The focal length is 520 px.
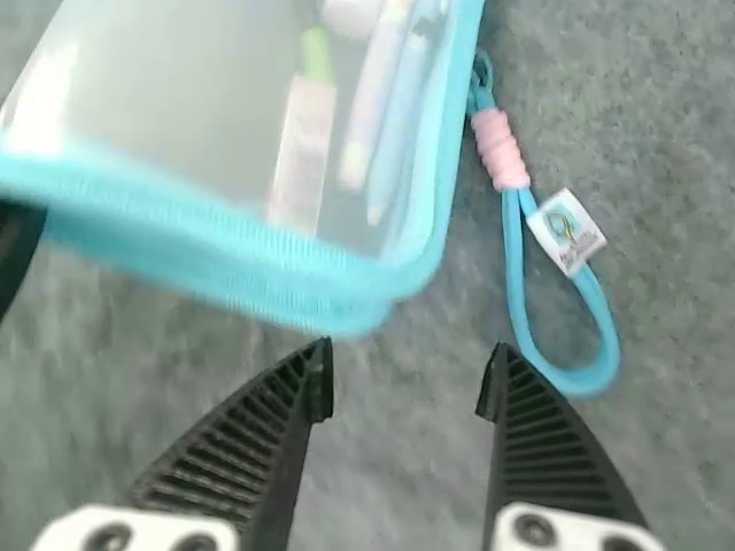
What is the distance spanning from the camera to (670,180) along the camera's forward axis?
0.761 feet

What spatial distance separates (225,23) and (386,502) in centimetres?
21.4

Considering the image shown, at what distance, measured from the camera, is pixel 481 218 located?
22.9 centimetres

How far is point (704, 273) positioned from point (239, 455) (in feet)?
0.728

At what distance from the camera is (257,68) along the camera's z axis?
220 mm

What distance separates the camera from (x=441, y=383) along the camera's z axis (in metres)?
0.226

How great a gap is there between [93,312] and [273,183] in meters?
0.095

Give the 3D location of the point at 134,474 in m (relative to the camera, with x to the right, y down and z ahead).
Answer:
(-0.103, 0.084, 0.221)

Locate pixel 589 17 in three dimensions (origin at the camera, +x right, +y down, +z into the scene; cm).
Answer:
(9.5, -11.6, 23.4)

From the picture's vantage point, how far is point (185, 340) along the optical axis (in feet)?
0.731

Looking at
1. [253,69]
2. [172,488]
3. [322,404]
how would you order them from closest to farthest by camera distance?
[172,488] < [322,404] < [253,69]

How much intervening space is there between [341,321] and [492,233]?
0.081 meters

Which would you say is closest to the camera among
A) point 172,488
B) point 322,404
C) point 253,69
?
point 172,488

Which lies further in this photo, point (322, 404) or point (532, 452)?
point (322, 404)

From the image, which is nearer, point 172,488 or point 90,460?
point 172,488

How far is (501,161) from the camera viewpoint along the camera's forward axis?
0.225 m

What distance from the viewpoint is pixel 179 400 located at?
0.222m

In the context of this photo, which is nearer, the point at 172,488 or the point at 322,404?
the point at 172,488

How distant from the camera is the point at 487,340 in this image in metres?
0.227

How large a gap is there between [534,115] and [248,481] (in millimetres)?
201

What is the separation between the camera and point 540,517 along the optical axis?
0.077 meters

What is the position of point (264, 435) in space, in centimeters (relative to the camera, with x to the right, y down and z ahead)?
(-2.1, 3.0, 9.8)

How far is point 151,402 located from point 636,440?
0.211 m
